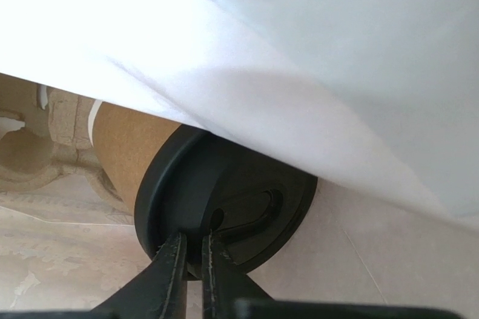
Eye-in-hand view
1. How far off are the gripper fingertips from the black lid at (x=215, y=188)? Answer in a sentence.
The fingertips are 2.5 centimetres from the black lid at (x=215, y=188).
